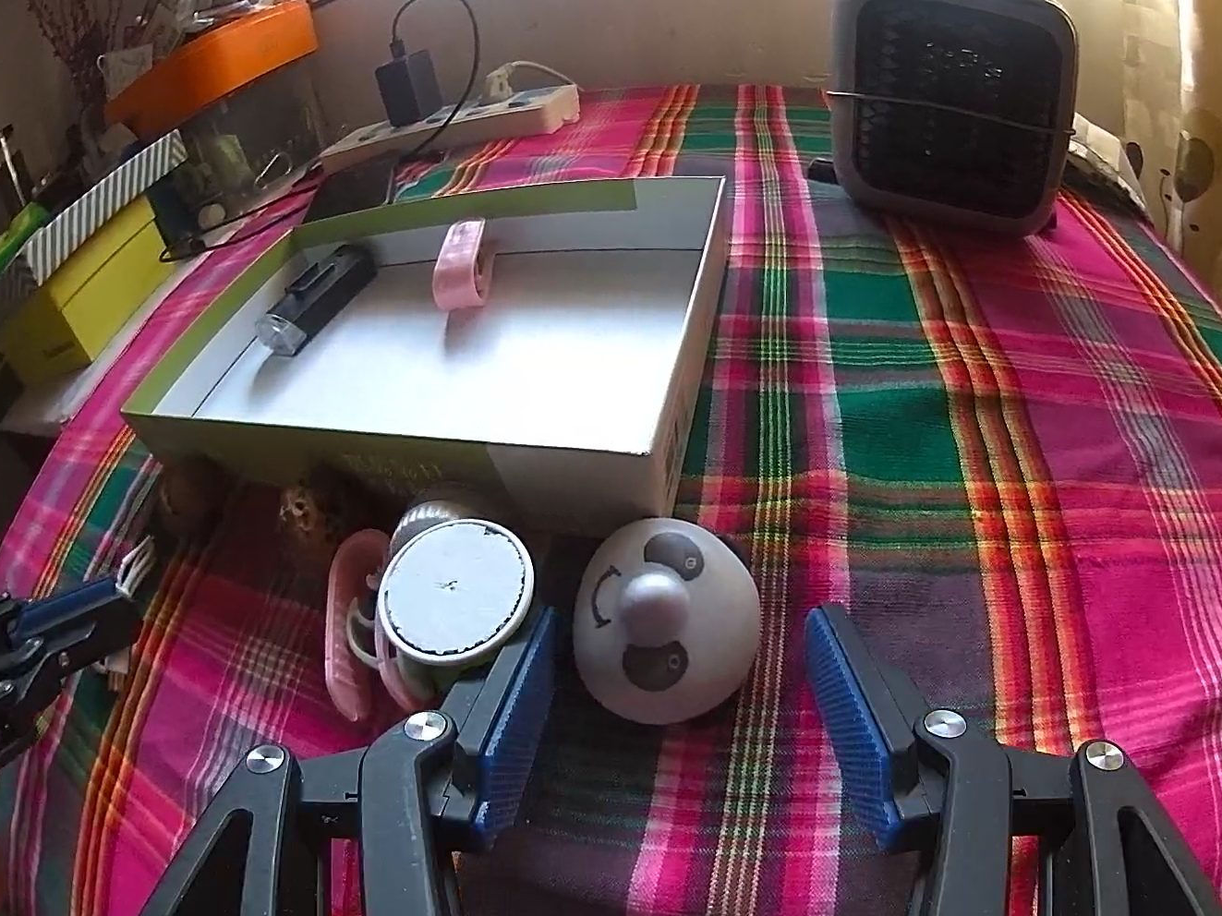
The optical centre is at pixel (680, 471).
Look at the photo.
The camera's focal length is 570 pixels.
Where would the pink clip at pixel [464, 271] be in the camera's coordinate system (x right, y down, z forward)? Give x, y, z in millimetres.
-85, -79, 204
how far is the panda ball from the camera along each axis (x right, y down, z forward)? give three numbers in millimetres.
-2, 25, 107
